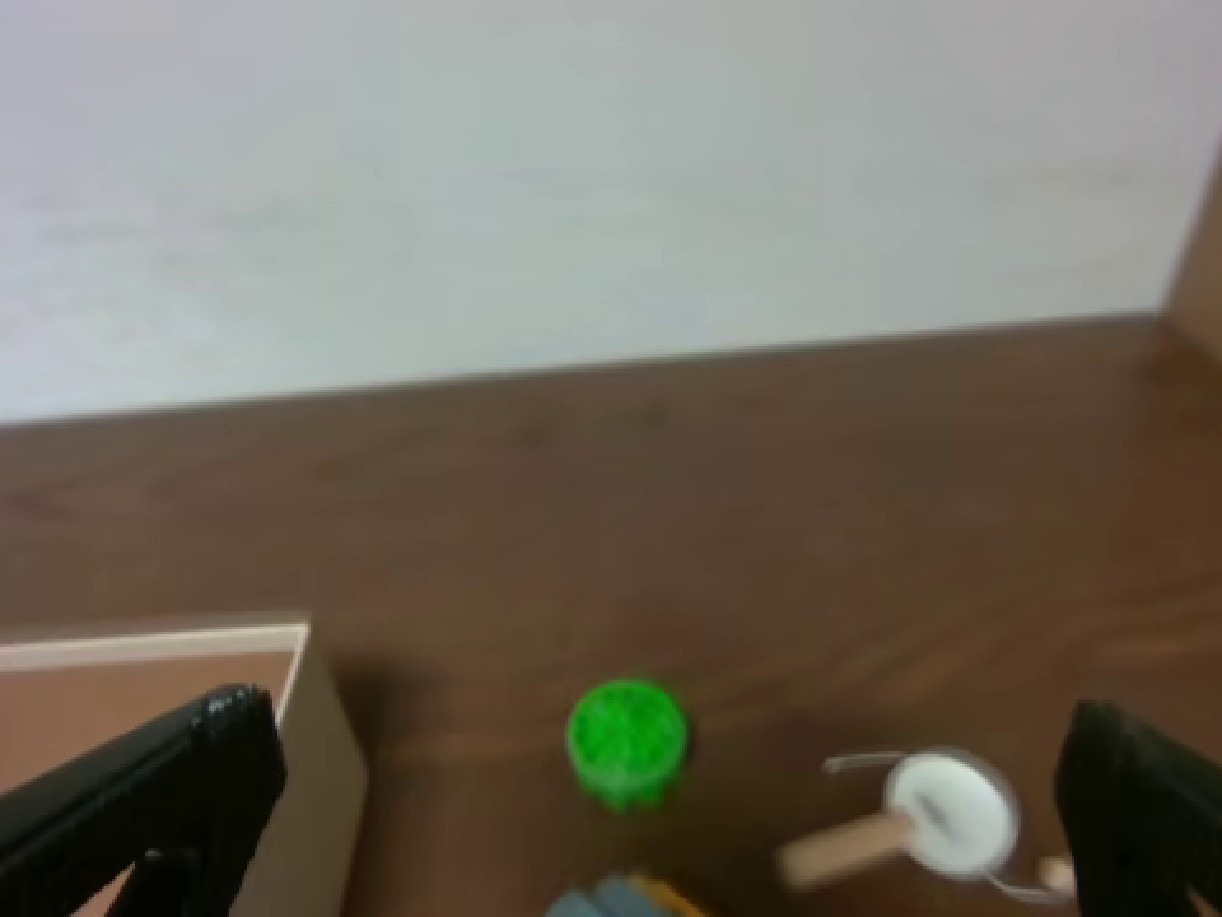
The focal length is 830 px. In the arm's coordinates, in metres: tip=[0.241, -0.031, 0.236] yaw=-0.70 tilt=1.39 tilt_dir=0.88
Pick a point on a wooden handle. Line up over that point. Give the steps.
Wooden handle: at (831, 854)
Where the gripper would land: below the image
Error right in the image ≈ 0.050 m
Error up in the image ≈ 0.116 m
Image right, in the arm's axes = (cos(yaw), sin(yaw)) = (cos(-0.70), sin(-0.70)) = (0.765, -0.644)
Image up, in the arm's axes = (-sin(yaw), cos(yaw)) = (0.644, 0.765)
Move = error right × image right + error up × image up = 0.050 × (0.765, -0.644) + 0.116 × (0.644, 0.765) = (0.113, 0.057) m
Goal = tip + move = (0.241, -0.031) + (0.113, 0.057) = (0.354, 0.026) m
Distance to move = √(0.113² + 0.057²) = 0.127 m
Already lined up (within 0.02 m)? 0.127 ≥ 0.02, so no
